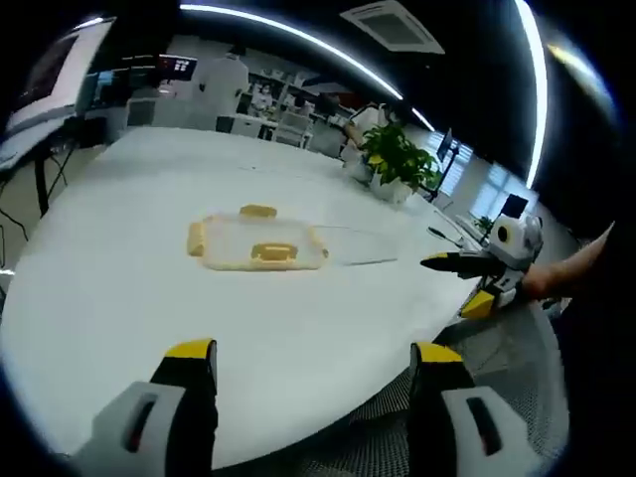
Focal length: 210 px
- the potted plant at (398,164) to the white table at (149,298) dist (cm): 88.5
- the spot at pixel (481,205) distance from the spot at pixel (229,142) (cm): 581.4
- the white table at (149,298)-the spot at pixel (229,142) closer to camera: white table at (149,298)
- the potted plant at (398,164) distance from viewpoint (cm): 76.7
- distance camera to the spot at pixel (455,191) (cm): 463.0
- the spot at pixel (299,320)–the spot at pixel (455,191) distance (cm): 605.7
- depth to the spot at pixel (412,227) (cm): 71.9
